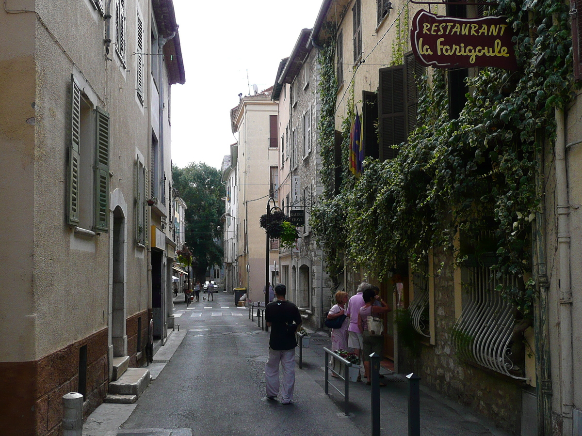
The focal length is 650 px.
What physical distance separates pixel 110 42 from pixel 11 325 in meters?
5.30

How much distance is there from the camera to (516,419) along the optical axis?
730 centimetres

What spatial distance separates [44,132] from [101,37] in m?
3.38

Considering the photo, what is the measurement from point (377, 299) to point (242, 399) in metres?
2.90

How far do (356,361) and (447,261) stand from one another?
2118 mm

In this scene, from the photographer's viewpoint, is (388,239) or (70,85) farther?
(388,239)

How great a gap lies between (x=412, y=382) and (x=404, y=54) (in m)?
7.46

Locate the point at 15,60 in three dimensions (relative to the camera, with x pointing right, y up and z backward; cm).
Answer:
(-254, 146, -597)

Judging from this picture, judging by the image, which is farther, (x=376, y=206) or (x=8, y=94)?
(x=376, y=206)

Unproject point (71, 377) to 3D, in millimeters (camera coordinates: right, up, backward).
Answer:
(-2450, -1776, -7155)

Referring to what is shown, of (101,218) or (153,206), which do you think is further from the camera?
(153,206)

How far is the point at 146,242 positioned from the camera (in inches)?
571

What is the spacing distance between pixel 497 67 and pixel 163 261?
580 inches

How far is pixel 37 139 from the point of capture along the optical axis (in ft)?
19.8

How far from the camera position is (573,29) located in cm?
563

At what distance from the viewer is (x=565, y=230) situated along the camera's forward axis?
5950mm

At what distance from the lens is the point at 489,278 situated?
8.21 m

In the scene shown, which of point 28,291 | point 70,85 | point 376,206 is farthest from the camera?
point 376,206

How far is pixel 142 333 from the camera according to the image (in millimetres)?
13834

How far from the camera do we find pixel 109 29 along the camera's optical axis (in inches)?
378

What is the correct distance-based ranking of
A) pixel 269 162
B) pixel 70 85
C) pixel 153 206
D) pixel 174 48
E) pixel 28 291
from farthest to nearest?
pixel 269 162
pixel 174 48
pixel 153 206
pixel 70 85
pixel 28 291

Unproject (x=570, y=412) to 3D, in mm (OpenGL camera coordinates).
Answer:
(2471, -1727, -5853)

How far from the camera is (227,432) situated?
767cm
